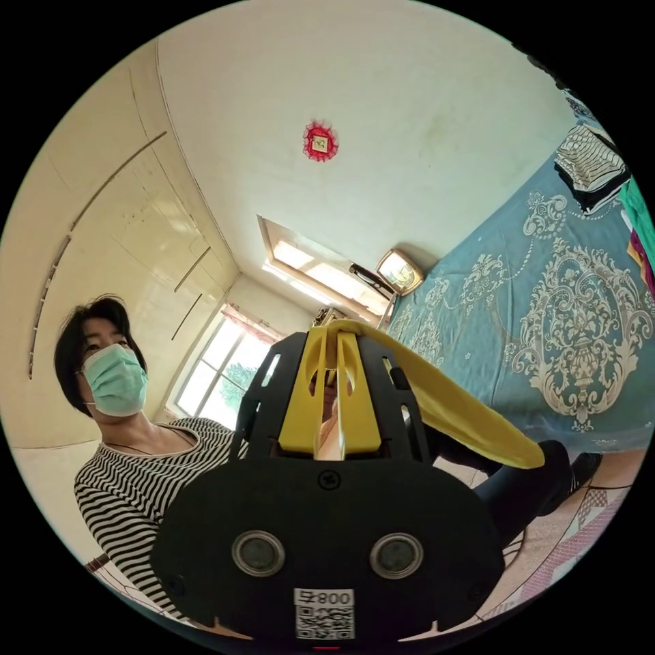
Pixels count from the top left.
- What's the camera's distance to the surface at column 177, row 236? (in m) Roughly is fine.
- Maybe 2.28 metres.
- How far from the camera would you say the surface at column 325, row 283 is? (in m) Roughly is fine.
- Approximately 3.21 metres.
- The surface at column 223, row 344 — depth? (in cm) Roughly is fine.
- Estimated at 428 centimetres.
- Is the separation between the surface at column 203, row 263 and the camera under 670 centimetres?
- yep
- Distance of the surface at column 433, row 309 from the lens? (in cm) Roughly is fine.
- Maybe 117 centimetres.
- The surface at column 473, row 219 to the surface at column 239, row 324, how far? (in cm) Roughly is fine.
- I get 451 centimetres.
